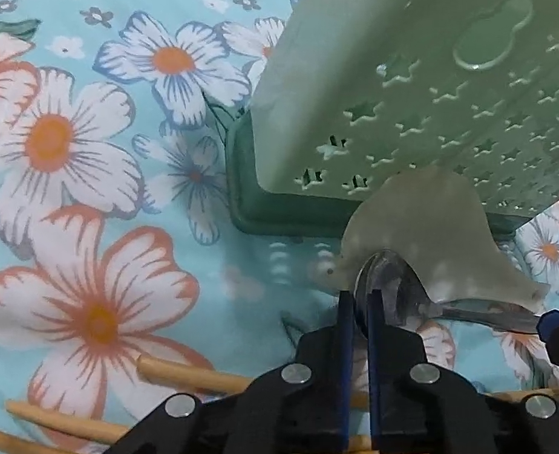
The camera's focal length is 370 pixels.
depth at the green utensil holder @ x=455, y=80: 3.3 in
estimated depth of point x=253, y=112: 5.4 in
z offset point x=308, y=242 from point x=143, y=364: 1.8 in
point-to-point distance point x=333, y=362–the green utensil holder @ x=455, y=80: 3.1 in
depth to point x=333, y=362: 3.2 in
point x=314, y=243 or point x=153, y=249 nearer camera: Point x=153, y=249
